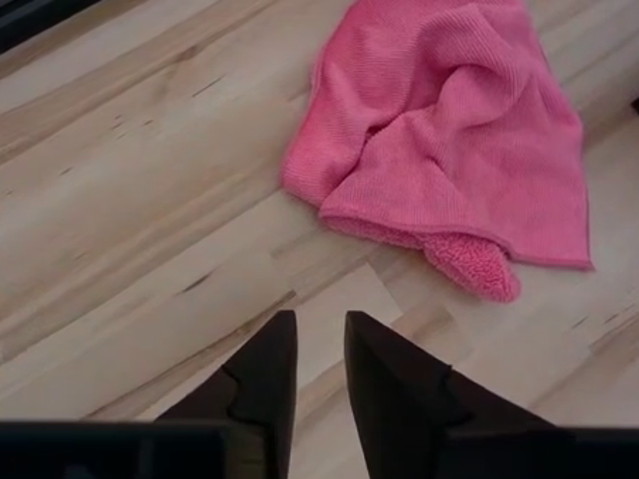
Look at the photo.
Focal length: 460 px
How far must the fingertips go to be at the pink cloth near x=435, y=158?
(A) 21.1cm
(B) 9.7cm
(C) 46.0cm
A

